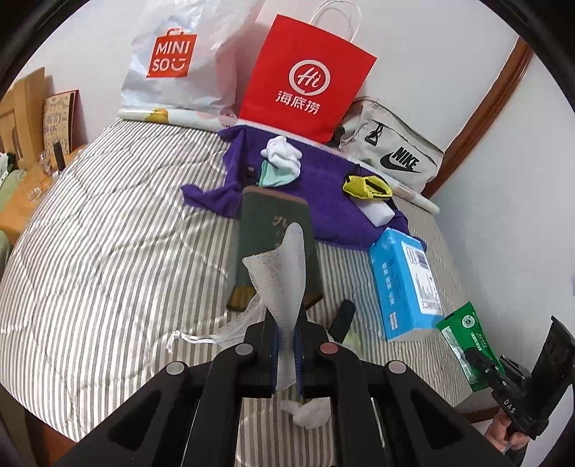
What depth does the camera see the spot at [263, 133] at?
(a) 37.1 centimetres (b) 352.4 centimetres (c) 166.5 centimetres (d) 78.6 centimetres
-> (a)
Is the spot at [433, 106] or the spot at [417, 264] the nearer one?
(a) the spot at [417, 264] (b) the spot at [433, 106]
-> (a)
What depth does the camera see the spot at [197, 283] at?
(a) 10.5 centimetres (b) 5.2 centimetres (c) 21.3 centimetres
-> (c)
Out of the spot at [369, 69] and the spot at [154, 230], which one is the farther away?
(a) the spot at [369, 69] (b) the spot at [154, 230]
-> (a)
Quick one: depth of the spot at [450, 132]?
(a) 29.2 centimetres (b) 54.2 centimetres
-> (b)
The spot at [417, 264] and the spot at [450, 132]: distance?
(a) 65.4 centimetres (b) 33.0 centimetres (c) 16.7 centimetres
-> (a)
